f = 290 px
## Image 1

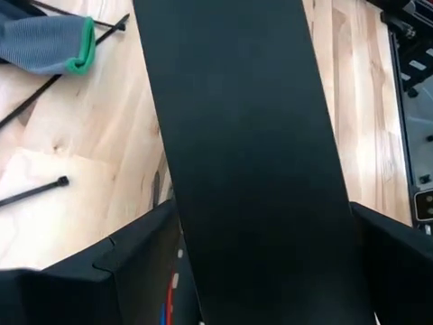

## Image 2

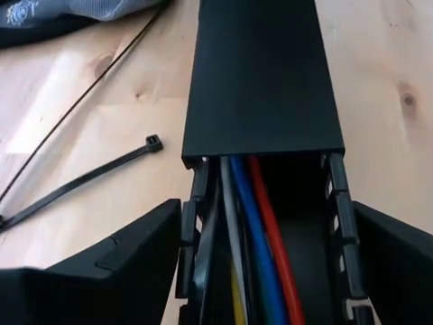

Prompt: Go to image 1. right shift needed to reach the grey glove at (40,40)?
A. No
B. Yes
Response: A. No

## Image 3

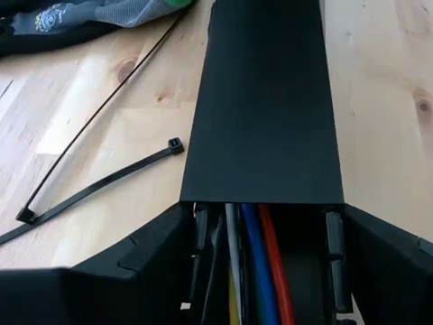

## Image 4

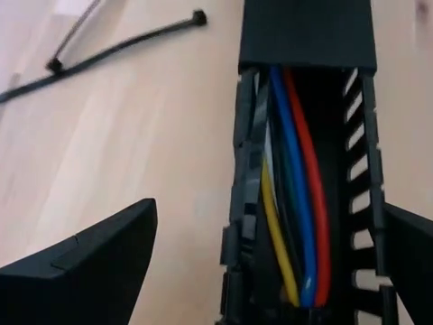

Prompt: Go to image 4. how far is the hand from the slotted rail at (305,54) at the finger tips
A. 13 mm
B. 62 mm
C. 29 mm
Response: B. 62 mm

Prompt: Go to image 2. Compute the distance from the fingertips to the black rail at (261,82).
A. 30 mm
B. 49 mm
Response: B. 49 mm

